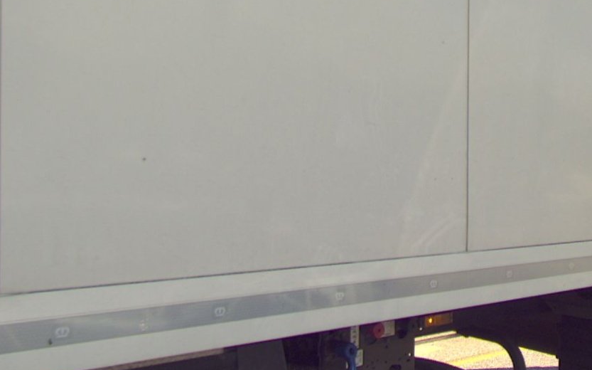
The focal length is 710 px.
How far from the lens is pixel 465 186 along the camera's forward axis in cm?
202

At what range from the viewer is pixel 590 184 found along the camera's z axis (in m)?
2.35

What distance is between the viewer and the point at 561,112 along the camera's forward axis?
226 centimetres

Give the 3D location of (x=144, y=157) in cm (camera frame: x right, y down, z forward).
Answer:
(-31, -5, 153)

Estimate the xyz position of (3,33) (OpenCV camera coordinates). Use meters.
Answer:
(-0.49, -0.25, 1.29)

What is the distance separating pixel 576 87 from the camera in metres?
2.29

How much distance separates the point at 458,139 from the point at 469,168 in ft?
0.25

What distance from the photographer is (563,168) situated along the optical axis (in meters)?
2.16

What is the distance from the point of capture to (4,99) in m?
1.36

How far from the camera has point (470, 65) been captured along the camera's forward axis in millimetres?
1737

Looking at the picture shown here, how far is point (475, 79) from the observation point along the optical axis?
69.3 inches

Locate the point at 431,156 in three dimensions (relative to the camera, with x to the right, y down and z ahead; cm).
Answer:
(33, -7, 167)

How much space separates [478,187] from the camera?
6.71 feet
